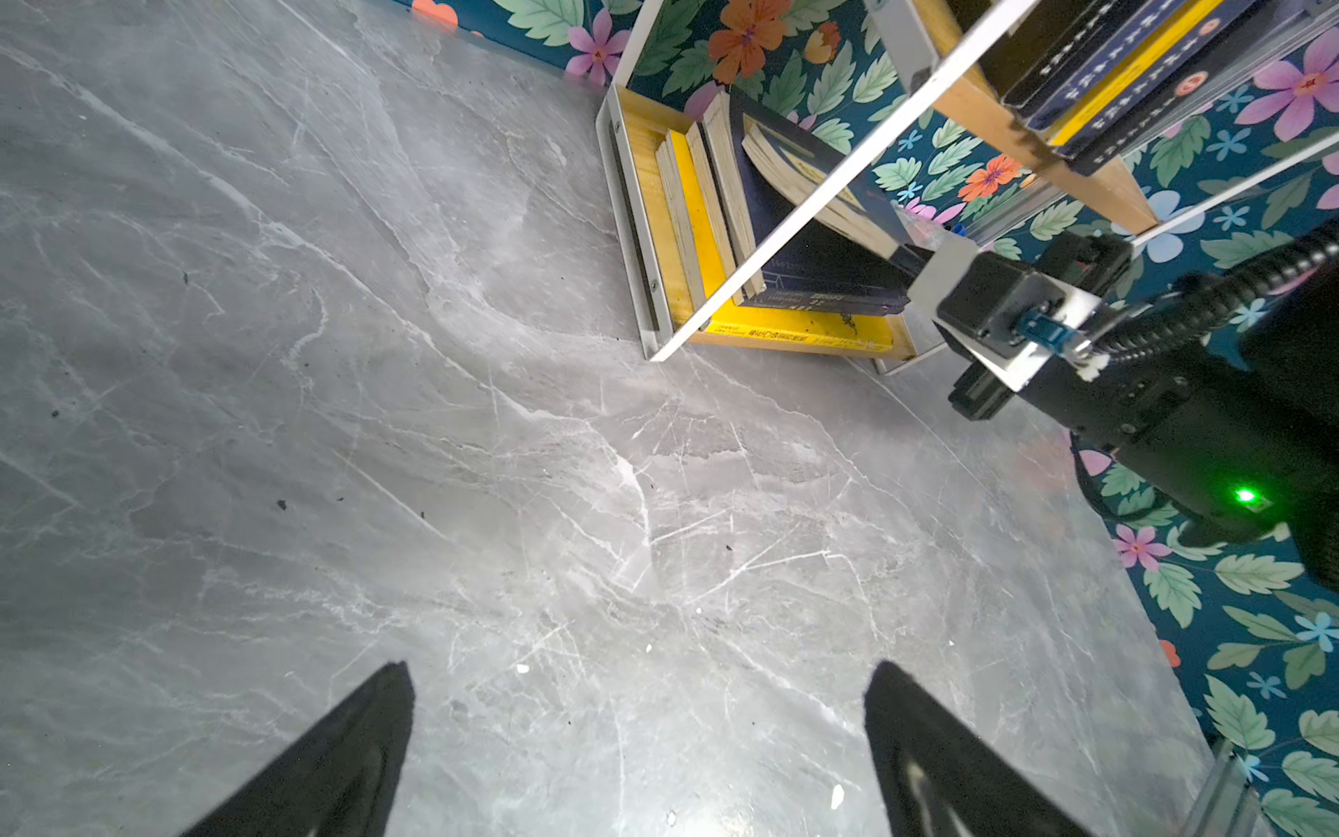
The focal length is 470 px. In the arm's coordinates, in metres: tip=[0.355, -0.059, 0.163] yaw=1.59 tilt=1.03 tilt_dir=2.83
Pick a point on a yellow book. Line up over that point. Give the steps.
Yellow book: pixel (1169, 33)
Going straight down, the gripper lands at: (478, 693)
Gap right in the picture: about 0.152 m
Gap up in the picture: about 0.187 m
Picture right, in the arm's axes = (cos(yaw), sin(yaw)) = (cos(1.59), sin(1.59)) = (-0.019, 1.000)
Picture up, in the arm's axes = (-sin(yaw), cos(yaw)) = (-1.000, -0.019)
Move = gap right * picture right + gap up * picture up = 0.152 * (-0.019, 1.000) + 0.187 * (-1.000, -0.019) = (-0.190, 0.148) m
New position = tip + move = (0.355, -0.059) + (-0.190, 0.148) = (0.165, 0.089) m
Length of the move = sqrt((-0.190)^2 + 0.148^2) = 0.241 m
Lined up to begin with (within 0.02 m)? 0.241 >= 0.02, so no
